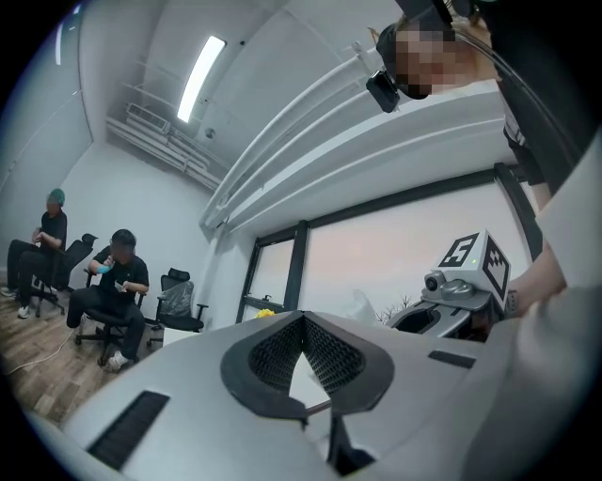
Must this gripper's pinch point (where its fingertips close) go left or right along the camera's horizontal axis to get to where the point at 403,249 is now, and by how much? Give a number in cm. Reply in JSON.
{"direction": "right", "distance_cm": 65.0}

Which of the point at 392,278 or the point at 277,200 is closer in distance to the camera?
the point at 392,278

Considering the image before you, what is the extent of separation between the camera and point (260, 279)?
1.76 metres

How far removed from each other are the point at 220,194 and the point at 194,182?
1.61m

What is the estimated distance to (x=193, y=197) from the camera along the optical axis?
7.789 feet

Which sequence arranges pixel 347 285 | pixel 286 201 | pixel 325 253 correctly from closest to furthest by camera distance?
pixel 347 285
pixel 325 253
pixel 286 201

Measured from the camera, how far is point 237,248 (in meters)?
1.87

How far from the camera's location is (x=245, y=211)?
1.86 metres

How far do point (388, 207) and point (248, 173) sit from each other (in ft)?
7.78

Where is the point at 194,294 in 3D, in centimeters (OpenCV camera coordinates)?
(-174.8, 88.6, 192.1)

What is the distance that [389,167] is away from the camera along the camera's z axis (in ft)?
2.41

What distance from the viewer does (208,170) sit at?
7.426 ft

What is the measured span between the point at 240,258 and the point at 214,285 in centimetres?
70.3

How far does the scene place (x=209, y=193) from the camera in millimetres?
2631

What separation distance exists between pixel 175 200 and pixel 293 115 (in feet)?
8.86

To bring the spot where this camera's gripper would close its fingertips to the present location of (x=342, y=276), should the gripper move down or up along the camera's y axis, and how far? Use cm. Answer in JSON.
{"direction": "down", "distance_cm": 22.3}

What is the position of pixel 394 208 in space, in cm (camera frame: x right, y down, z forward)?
(69.5, -24.3, 93.3)

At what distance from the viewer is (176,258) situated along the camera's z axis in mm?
2009

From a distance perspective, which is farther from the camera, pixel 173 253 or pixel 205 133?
pixel 173 253

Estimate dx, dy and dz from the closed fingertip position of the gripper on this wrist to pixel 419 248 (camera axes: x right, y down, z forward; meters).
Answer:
(0.721, -0.004, 0.621)

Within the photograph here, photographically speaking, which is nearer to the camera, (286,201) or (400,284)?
(400,284)

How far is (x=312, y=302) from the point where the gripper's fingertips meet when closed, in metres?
1.13

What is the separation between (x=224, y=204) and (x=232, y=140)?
3.876 ft

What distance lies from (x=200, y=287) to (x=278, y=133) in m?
2.30

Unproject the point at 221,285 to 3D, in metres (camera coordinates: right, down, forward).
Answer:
(-1.107, 0.622, 1.778)

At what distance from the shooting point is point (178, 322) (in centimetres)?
129.0

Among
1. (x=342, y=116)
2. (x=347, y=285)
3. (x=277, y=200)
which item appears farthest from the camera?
(x=277, y=200)
